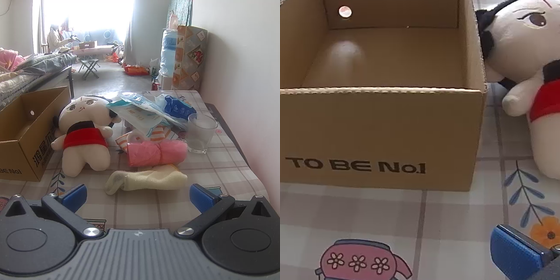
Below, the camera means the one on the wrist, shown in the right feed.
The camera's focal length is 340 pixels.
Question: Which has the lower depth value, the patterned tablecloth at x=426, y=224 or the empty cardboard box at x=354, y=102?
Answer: The empty cardboard box.

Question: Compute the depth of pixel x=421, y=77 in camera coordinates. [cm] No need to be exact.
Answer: 43 centimetres.

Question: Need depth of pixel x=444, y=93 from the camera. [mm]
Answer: 224 millimetres.

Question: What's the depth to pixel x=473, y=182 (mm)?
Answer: 306 millimetres.

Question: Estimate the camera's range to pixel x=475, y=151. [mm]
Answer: 262 millimetres.

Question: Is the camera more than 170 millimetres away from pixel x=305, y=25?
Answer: Yes.

